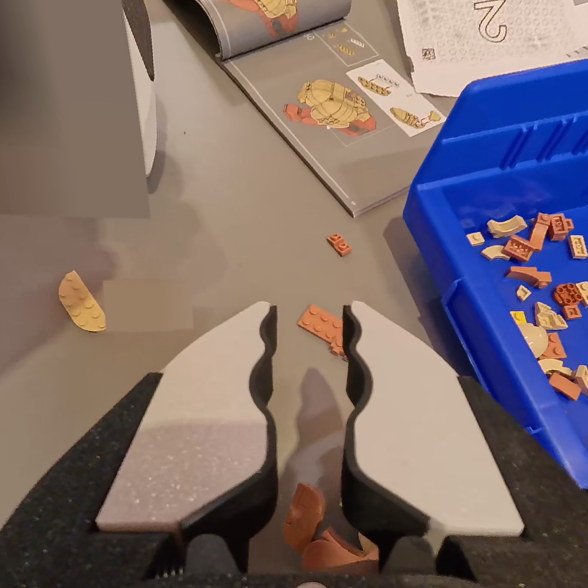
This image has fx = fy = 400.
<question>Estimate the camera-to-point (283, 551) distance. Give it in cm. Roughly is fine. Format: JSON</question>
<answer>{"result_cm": 17}</answer>
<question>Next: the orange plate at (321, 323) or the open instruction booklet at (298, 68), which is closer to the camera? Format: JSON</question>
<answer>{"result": "orange plate"}</answer>
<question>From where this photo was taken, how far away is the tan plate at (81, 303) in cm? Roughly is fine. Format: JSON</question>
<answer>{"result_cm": 24}</answer>
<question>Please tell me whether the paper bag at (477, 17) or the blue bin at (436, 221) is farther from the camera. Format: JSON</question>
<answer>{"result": "paper bag"}</answer>
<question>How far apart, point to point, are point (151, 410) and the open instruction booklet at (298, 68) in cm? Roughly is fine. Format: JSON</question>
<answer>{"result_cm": 34}</answer>
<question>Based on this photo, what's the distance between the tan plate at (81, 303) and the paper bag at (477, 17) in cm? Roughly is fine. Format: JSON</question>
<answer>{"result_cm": 41}</answer>
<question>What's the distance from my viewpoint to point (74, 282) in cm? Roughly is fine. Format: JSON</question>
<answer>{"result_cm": 25}</answer>
